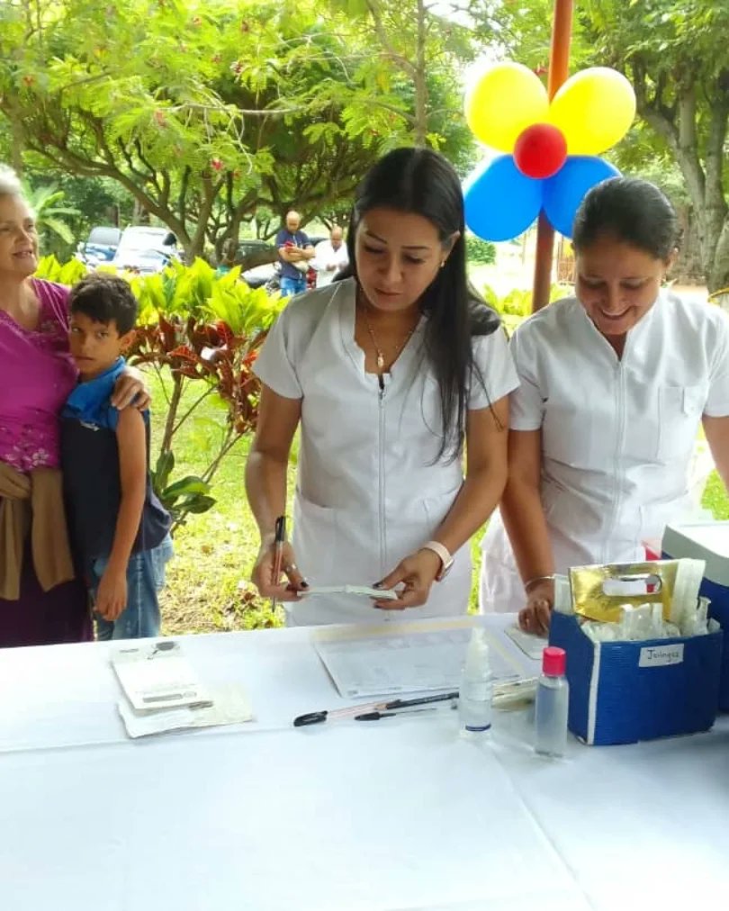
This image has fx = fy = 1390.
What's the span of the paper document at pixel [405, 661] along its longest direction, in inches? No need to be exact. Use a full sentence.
The length of the paper document at pixel [405, 661] is about 10 in.

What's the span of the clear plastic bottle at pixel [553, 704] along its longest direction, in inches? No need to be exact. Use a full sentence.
The length of the clear plastic bottle at pixel [553, 704] is about 5 in.

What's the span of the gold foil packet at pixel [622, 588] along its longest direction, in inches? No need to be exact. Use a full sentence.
The length of the gold foil packet at pixel [622, 588] is about 5 in.

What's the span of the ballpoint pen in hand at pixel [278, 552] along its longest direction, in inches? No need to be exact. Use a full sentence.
The length of the ballpoint pen in hand at pixel [278, 552] is about 5 in.

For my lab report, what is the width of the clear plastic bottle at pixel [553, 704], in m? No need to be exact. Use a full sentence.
Edge to edge, the clear plastic bottle at pixel [553, 704] spans 0.04 m.

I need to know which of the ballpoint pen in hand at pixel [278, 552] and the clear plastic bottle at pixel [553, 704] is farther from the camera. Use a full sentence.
Of the ballpoint pen in hand at pixel [278, 552] and the clear plastic bottle at pixel [553, 704], the more remote from the camera is the ballpoint pen in hand.

